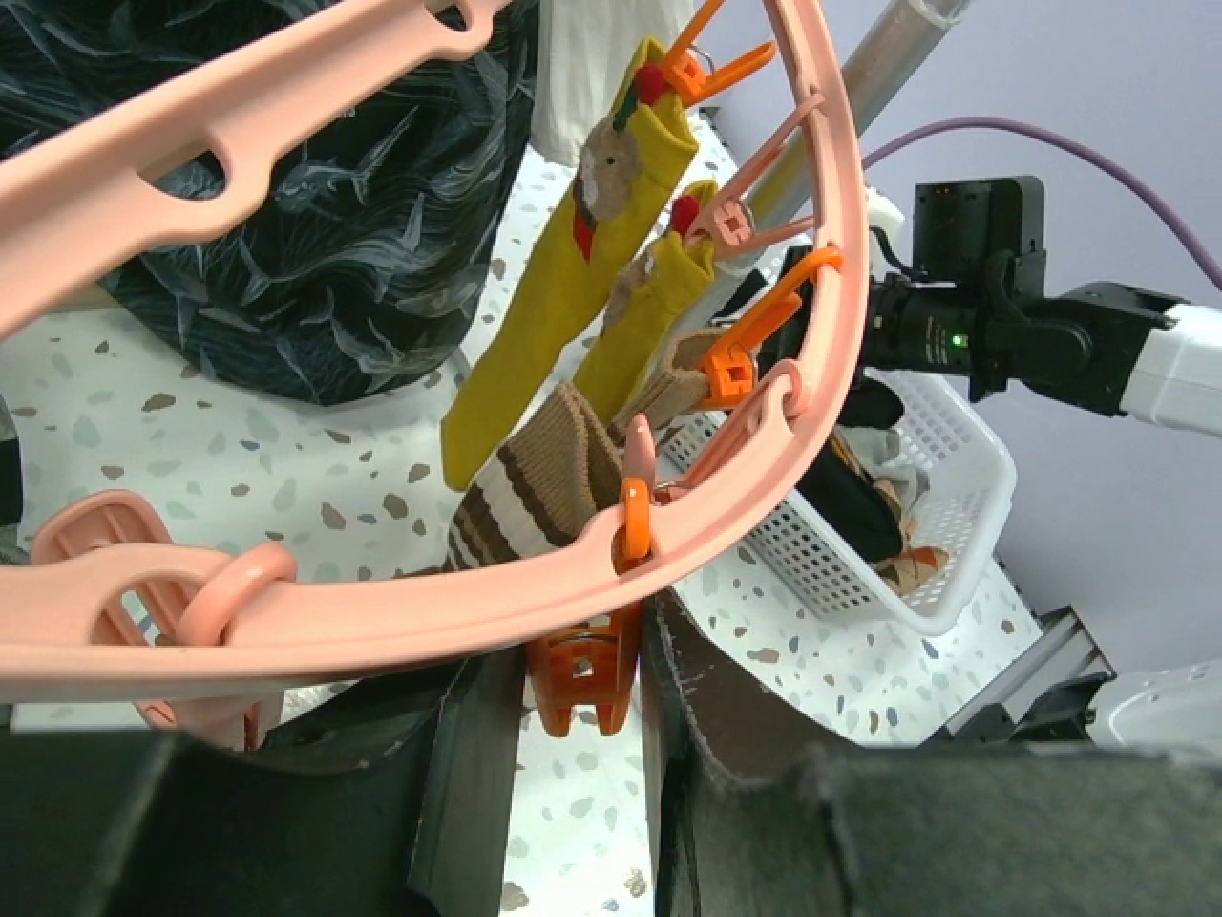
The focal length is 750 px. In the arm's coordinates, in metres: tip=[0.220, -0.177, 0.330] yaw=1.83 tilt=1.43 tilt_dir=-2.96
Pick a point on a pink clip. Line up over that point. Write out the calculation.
Pink clip: pixel (722, 220)
Where the gripper would land: (581, 589)
Offset right in the picture ~ 0.051 m
Offset up in the picture ~ 0.145 m
Picture right, in the arm's axes = (cos(yaw), sin(yaw)) = (cos(1.83), sin(1.83)) = (-0.256, 0.967)
Picture up, in the arm's axes = (-sin(yaw), cos(yaw)) = (-0.967, -0.256)
Move = offset right * picture right + offset up * picture up = 0.051 * (-0.256, 0.967) + 0.145 * (-0.967, -0.256) = (-0.153, 0.012) m
Target = tip + move = (0.220, -0.177) + (-0.153, 0.012) = (0.067, -0.165) m
Length of the move = sqrt((-0.153)**2 + 0.012**2) = 0.153 m
Lined up before moving (within 0.02 m)? 0.153 >= 0.02, so no
